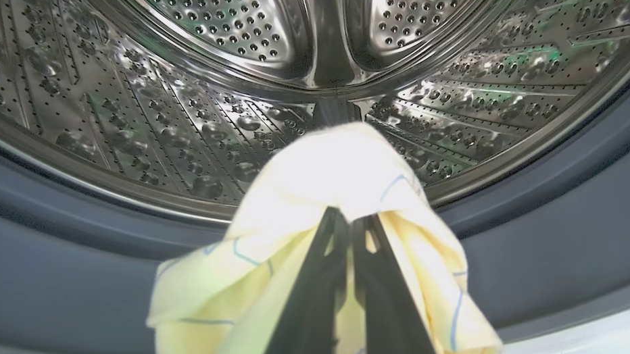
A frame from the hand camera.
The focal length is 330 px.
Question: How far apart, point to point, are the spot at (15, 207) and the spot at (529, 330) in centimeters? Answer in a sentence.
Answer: The 3D distance between the spot at (15, 207) and the spot at (529, 330) comes to 23.4 cm.

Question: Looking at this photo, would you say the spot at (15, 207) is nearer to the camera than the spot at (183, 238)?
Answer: Yes.

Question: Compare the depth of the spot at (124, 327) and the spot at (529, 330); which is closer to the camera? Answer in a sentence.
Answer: From the camera's viewpoint, the closer of the spot at (124, 327) and the spot at (529, 330) is the spot at (529, 330).

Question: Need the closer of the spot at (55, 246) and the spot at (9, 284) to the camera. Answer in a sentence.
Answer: Of the spot at (55, 246) and the spot at (9, 284), the shallower in depth is the spot at (9, 284).

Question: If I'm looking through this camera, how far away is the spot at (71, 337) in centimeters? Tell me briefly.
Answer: The depth of the spot at (71, 337) is 14.9 cm.

